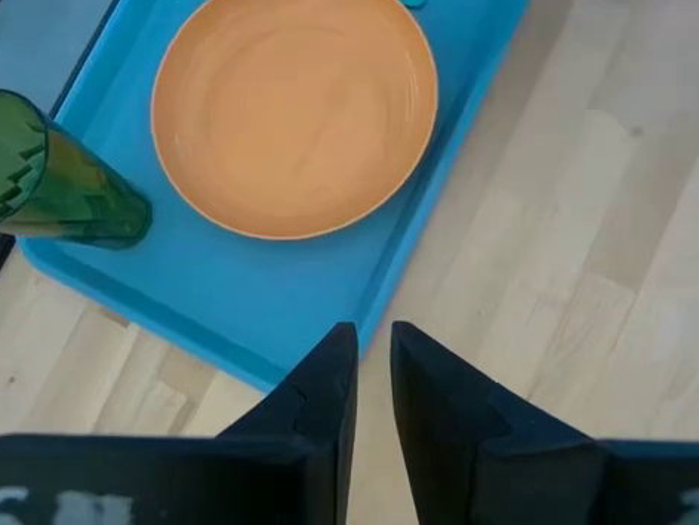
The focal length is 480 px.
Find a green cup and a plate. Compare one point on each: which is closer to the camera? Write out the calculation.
Green cup: at (70, 192), depth ≈ 31.8 cm
Plate: at (293, 101), depth ≈ 43.4 cm
Comparison: 31.8 < 43.4
Answer: green cup
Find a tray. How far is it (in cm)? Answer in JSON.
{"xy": [237, 295], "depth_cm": 42.1}
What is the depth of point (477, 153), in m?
0.412
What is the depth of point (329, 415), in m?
0.064
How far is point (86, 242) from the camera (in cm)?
39.4
